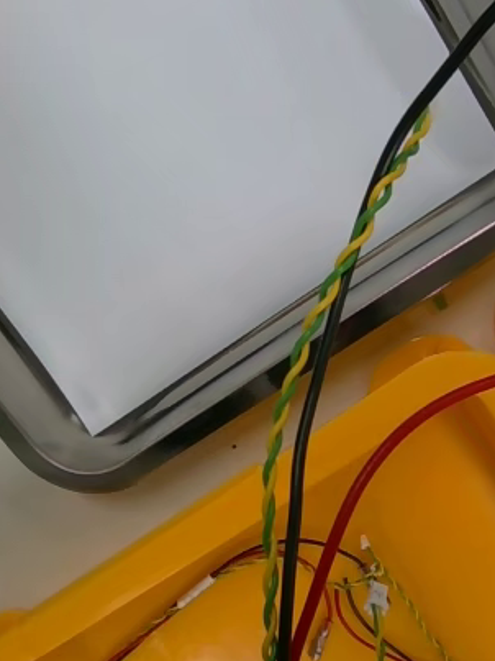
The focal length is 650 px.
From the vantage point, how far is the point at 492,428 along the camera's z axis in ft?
0.721

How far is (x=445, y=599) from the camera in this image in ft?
0.954

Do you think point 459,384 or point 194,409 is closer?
point 459,384

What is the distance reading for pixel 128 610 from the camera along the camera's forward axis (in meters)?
0.313

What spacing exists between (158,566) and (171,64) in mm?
192

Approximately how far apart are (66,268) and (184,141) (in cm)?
7.2

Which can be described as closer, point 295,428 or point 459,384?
point 459,384

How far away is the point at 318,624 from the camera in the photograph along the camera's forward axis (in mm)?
300

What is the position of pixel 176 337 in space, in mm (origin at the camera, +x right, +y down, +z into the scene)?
(-31, 3, 283)

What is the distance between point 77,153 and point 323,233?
10.5 centimetres

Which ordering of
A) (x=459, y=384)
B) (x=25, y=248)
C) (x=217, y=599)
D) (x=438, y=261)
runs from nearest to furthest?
(x=459, y=384)
(x=438, y=261)
(x=25, y=248)
(x=217, y=599)

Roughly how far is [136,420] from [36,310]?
6.4cm

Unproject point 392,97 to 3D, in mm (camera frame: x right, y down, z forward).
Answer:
(56, -89, 257)

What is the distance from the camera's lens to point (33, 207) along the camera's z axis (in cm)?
28.1

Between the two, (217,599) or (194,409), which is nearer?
(194,409)

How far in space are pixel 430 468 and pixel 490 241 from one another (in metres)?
0.104

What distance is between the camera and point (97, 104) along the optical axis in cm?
27.0

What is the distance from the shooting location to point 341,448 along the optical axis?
21.9 centimetres

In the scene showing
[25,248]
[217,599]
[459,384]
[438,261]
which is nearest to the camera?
[459,384]

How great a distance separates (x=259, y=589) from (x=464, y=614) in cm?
9.9

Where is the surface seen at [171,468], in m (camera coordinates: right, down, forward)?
(-0.036, 0.065, 0.302)

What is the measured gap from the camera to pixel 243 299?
0.277m

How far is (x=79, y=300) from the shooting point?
0.285m
